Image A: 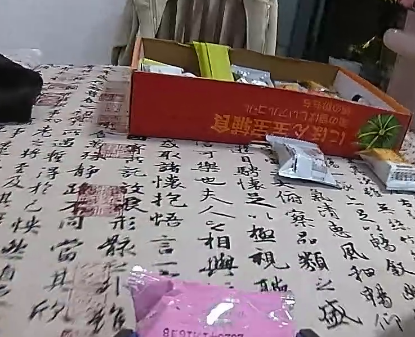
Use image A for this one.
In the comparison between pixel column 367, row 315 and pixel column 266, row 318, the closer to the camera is pixel column 266, row 318.
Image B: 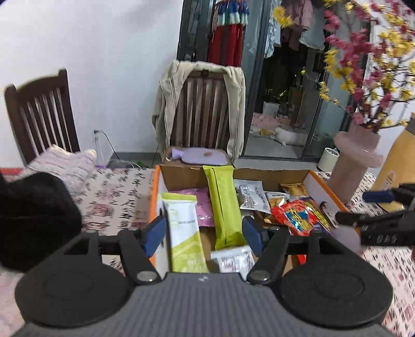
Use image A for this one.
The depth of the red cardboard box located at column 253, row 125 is 44.3 centimeters.
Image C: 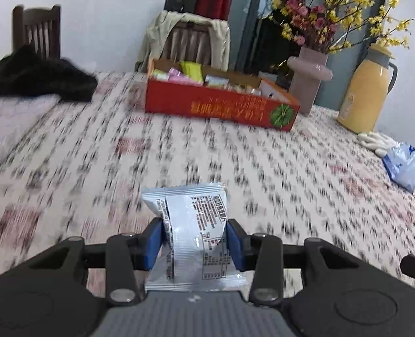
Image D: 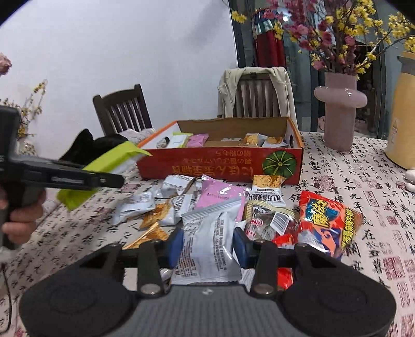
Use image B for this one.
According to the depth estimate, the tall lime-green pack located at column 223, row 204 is 29.5 centimeters from the camera.
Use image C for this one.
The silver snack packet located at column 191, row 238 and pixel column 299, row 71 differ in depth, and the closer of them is the silver snack packet located at column 191, row 238.
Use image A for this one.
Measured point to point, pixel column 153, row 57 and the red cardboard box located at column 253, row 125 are 24.3 centimeters apart.
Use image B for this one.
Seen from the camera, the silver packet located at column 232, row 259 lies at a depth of 23.9 centimeters.
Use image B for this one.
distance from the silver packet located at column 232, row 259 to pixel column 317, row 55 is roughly 368.5 centimeters
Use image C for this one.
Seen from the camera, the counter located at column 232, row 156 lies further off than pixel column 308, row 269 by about 30.2 centimeters.
